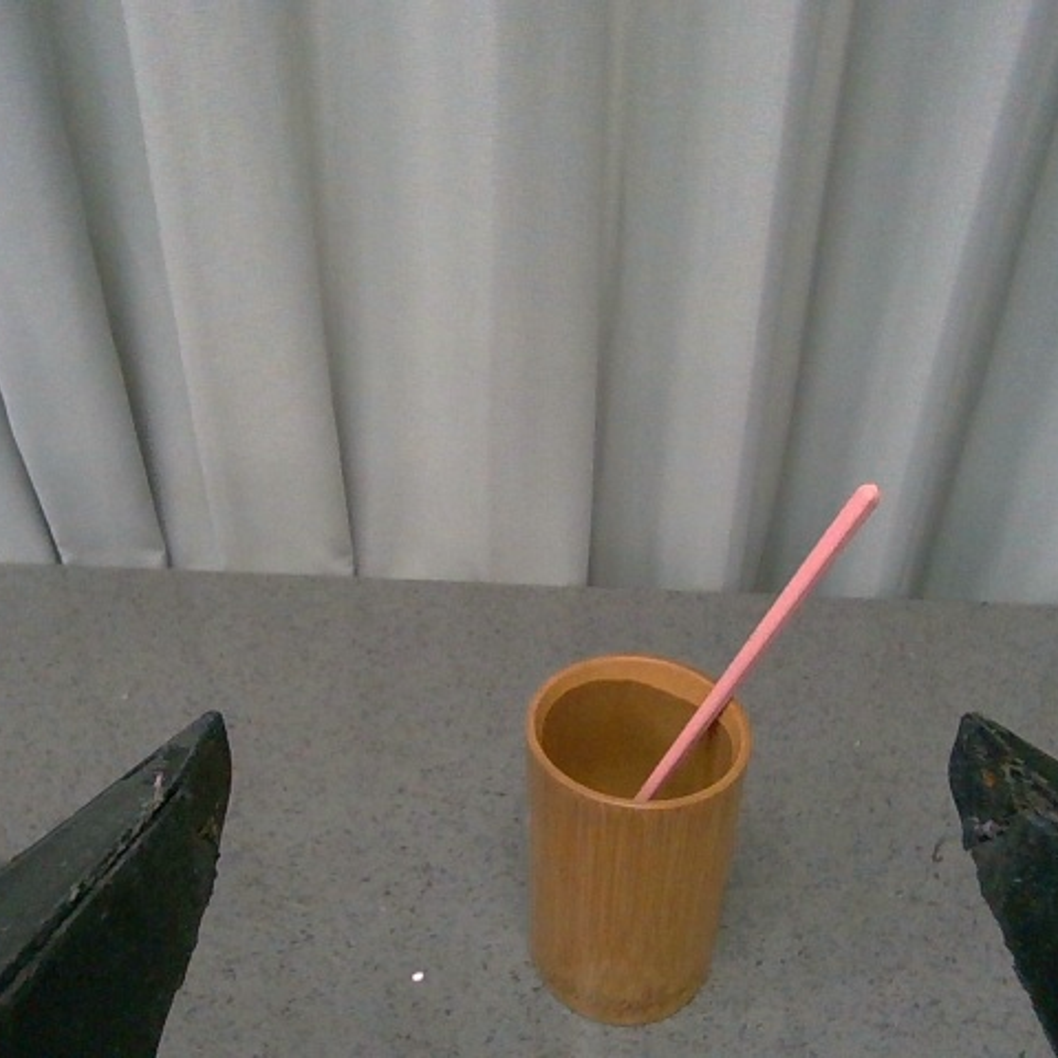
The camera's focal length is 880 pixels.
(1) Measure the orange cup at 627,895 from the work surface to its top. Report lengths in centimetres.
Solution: The orange cup at 627,895 stands 12.9 cm high.
